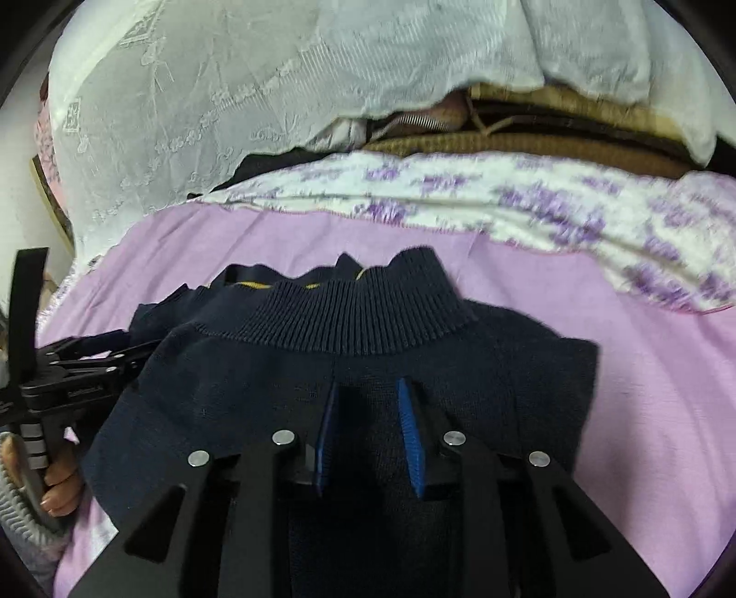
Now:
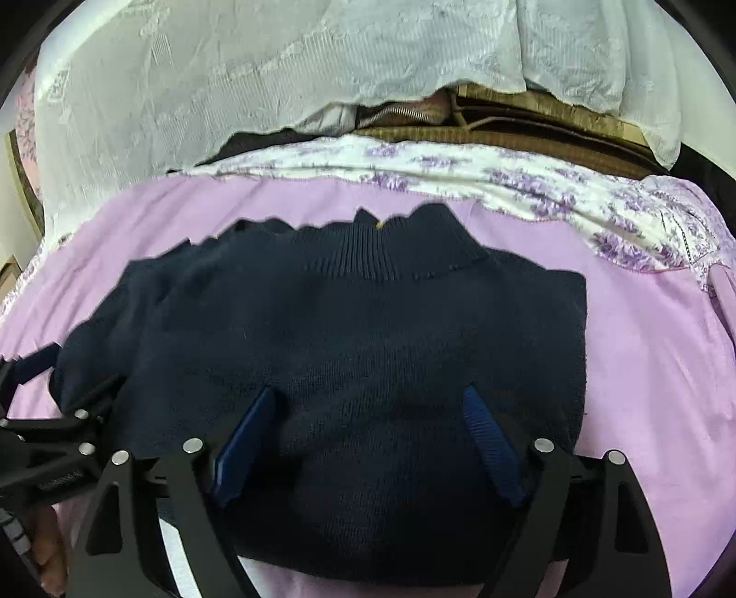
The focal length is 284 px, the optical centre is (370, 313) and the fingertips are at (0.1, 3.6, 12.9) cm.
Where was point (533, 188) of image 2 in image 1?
[551, 210]
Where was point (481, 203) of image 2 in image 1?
[487, 234]
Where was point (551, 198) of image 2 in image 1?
[573, 222]
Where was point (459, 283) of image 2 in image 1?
[442, 357]
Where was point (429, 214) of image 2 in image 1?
[412, 263]
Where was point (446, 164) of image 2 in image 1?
[450, 186]
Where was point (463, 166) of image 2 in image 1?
[469, 186]
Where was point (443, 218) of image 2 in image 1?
[428, 267]
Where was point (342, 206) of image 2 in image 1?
[332, 246]
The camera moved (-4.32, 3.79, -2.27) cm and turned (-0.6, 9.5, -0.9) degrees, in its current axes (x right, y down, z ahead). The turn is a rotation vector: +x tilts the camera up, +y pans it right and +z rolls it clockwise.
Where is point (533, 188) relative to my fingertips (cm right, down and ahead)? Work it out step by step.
In image 1: (551, 210)
Lens distortion: too large to triangulate
Depth by eye ≈ 21.1 cm
Right of the camera ≈ 14.9 cm
Down from the camera ≈ -11.4 cm
Offset = (right, down, depth) - fingertips = (14.9, -11.4, 21.1) - (0.1, 3.6, 12.9) = (14.8, -15.0, 8.2) cm
Between the fingers? no
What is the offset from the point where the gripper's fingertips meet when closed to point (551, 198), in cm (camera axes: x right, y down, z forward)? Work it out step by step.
In image 1: (573, 222)
Lens distortion: too large to triangulate
Depth by eye ≈ 20.4 cm
Right of the camera ≈ 16.4 cm
Down from the camera ≈ -10.5 cm
Offset = (right, down, depth) - fingertips = (16.4, -10.5, 20.4) - (0.1, 3.6, 12.9) = (16.3, -14.1, 7.5) cm
Between the fingers? no
